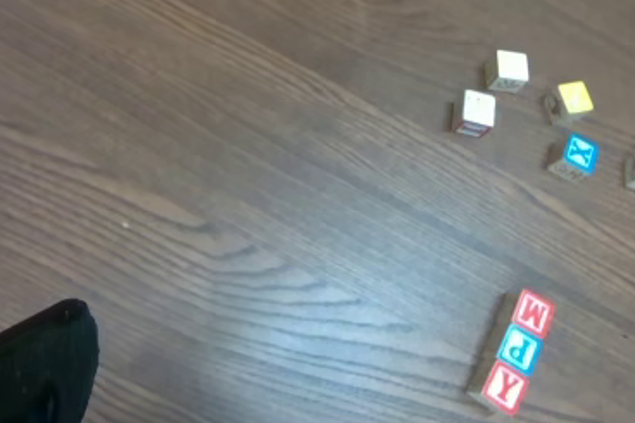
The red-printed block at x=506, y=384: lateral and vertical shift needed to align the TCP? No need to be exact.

Right by 4 inches; down by 11 inches.

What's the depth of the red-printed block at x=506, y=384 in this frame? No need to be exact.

17 inches.

